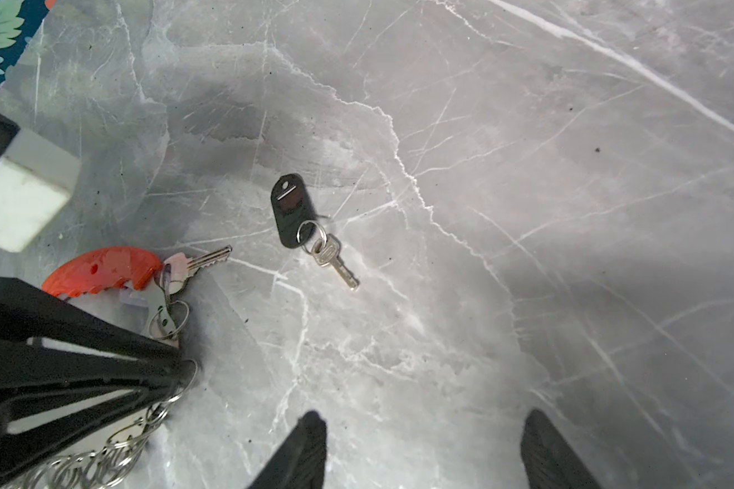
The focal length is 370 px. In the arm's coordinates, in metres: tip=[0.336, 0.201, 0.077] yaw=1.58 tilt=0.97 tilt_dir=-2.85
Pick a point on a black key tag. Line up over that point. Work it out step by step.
Black key tag: pixel (292, 208)
Where the gripper would land: (478, 418)
Gap right in the image: about -0.099 m
Gap up in the image: about 0.102 m
Image right, in the arm's axes = (cos(yaw), sin(yaw)) = (cos(1.58), sin(1.58)) = (-0.009, 1.000)
Image up, in the arm's axes = (-sin(yaw), cos(yaw)) = (-1.000, -0.009)
Move = gap right * image right + gap up * image up = -0.099 * (-0.009, 1.000) + 0.102 * (-1.000, -0.009) = (-0.101, -0.100) m
New position = tip + move = (0.336, 0.201) + (-0.101, -0.100) = (0.235, 0.101) m
Distance to move = sqrt((-0.101)^2 + (-0.100)^2) = 0.142 m
Already lined up (within 0.02 m)? 0.142 >= 0.02, so no
